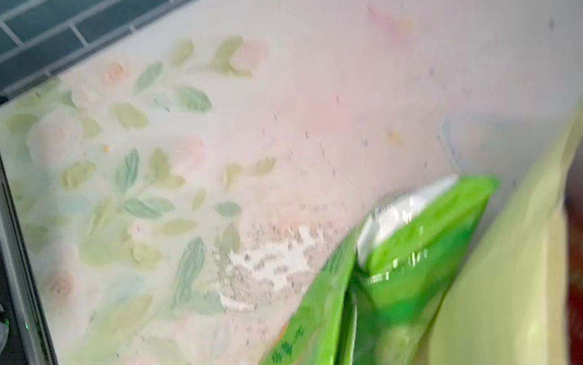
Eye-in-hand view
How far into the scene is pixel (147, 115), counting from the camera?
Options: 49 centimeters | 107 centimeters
49 centimeters
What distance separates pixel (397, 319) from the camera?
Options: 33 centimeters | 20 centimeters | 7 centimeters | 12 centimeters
20 centimeters
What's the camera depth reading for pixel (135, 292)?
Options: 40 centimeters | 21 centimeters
40 centimeters
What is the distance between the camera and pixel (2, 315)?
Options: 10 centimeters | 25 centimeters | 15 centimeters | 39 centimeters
39 centimeters
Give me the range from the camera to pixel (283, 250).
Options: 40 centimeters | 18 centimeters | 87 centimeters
40 centimeters
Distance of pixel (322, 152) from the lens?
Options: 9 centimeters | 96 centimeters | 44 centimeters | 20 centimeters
44 centimeters
